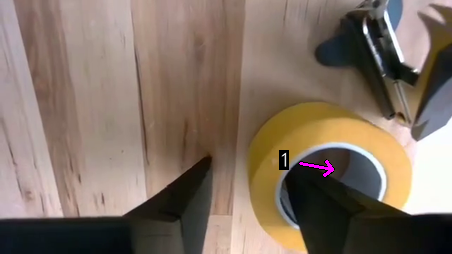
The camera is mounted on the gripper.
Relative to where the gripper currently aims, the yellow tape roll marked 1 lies 3.8 cm to the right and 0.2 cm down.
